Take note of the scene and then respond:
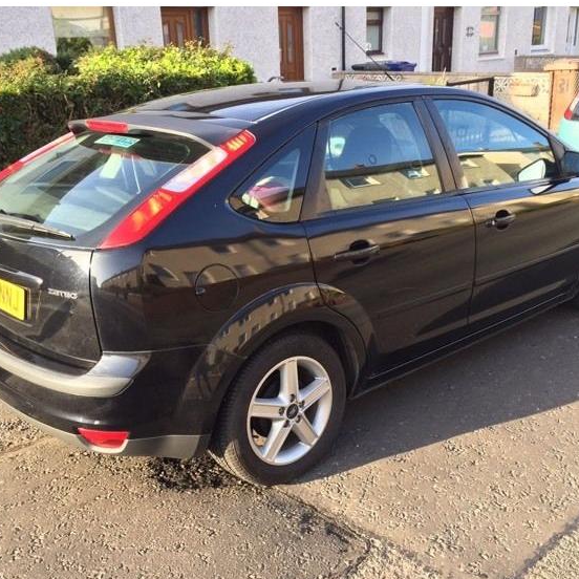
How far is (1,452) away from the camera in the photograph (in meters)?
3.44

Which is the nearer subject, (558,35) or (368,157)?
(368,157)

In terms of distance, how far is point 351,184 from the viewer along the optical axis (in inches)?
127

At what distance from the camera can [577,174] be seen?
176 inches

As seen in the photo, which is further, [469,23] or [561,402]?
[469,23]

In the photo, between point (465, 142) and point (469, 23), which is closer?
point (465, 142)

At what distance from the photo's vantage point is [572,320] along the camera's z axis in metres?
4.94

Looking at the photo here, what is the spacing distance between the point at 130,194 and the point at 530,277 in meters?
2.46

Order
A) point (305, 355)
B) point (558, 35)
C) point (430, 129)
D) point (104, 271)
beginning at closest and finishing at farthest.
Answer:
point (104, 271), point (305, 355), point (430, 129), point (558, 35)

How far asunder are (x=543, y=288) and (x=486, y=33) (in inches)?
884

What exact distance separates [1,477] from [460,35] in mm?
22652

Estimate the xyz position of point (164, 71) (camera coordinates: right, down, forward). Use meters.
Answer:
(-1.21, -2.10, 7.01)

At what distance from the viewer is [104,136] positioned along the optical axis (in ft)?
10.5

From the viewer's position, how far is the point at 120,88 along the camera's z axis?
6.70 meters

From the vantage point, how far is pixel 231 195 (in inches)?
110

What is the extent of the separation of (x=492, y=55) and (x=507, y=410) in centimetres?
2338

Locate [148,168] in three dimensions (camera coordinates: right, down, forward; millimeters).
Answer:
(-559, -479, 2864)

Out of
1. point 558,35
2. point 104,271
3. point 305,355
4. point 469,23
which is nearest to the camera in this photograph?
point 104,271

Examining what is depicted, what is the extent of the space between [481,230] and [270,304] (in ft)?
4.74

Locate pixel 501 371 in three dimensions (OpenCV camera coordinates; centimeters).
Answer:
(126, 49, 418)

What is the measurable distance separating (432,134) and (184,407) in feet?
6.23

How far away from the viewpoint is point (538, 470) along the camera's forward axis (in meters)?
3.20

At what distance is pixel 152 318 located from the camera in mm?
2565
